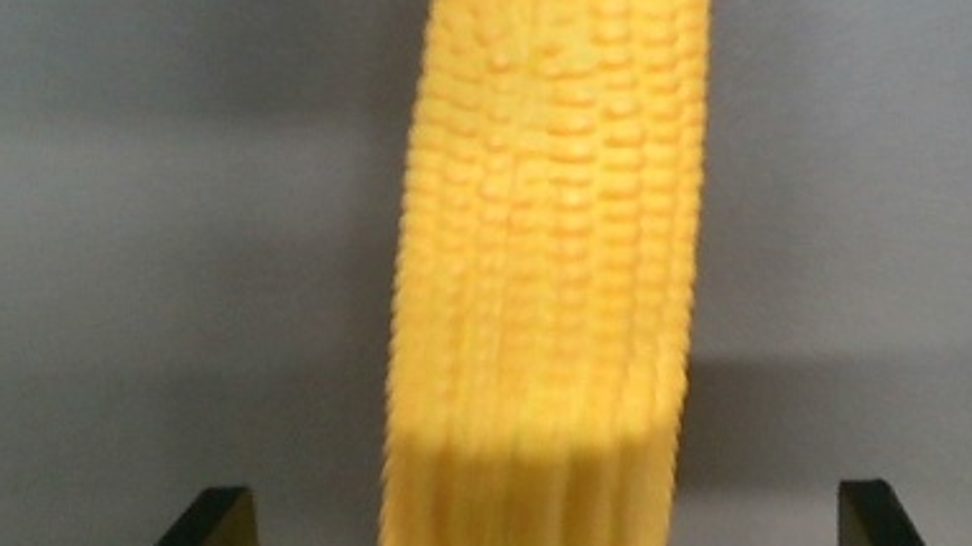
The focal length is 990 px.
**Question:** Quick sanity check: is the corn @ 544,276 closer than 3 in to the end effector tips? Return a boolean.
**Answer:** True

